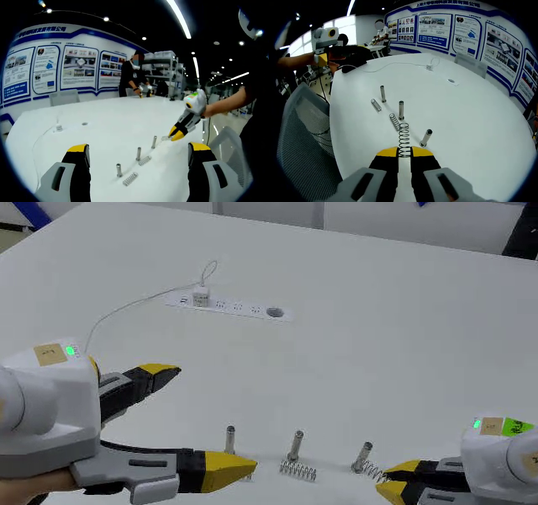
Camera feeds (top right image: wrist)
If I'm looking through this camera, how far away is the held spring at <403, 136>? about 20.3 cm
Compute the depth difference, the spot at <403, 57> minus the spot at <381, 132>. about 59.0 cm
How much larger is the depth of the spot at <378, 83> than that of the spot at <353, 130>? about 18.8 cm
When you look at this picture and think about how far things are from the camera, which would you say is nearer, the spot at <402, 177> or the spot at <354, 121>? the spot at <402, 177>
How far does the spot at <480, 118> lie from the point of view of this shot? about 24.2 cm
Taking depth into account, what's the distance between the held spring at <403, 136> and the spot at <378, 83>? about 27.6 cm
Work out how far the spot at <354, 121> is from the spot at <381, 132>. about 9.1 cm
